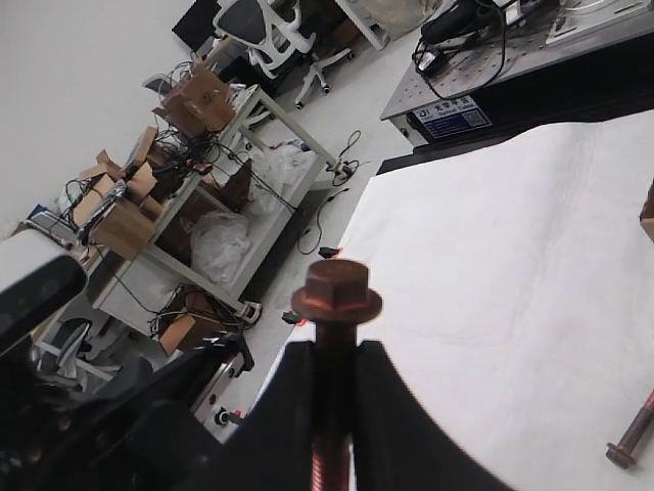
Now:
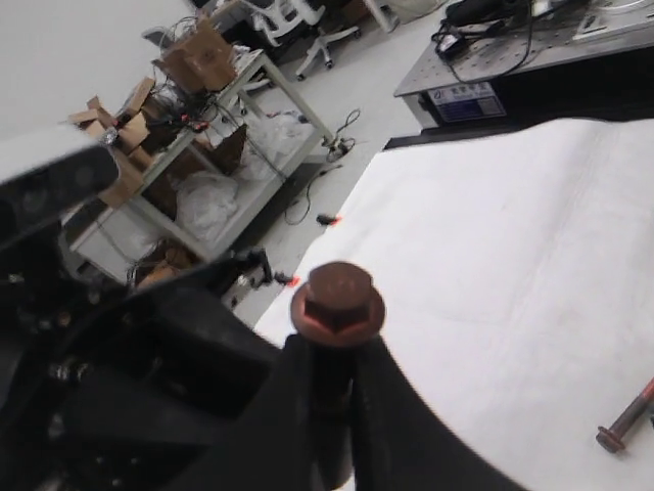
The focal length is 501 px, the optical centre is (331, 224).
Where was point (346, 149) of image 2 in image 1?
[351, 172]
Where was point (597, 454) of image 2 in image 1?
[609, 472]
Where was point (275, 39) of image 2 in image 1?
[271, 71]
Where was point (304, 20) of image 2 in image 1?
[296, 50]
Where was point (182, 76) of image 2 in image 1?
[183, 120]
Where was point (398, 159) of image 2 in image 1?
[392, 181]
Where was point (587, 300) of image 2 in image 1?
[585, 309]
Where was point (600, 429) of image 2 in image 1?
[609, 445]
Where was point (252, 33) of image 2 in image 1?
[249, 68]
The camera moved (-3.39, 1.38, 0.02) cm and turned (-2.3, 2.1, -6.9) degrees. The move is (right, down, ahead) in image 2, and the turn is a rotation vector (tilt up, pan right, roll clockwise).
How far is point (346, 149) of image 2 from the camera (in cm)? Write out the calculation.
Match in image 1: (351, 172)
Lens distortion: small
Corrected for the turn = (351, 172) rotated by (2.3, -2.1, 6.9) degrees = (340, 153)
Parallax in x = 340 − 346 = -6 px, too small to triangulate
Estimated depth ≈ 285.2 cm
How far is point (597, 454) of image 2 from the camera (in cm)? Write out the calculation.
Match in image 1: (609, 472)
Lens distortion: small
Corrected for the turn = (609, 472) rotated by (2.3, -2.1, 6.9) degrees = (551, 472)
Parallax in x = 551 − 597 = -46 px
Pixels from centre = 551 − 331 = 220 px
Depth = (focal length × move right − pixels from centre × move ahead) / parallax = (501 × (-3.39) − 220 × 0.02) / (-46) = (-1698.39 − 4.4) / (-46) = -1702.79 / (-46) = 37.0 cm
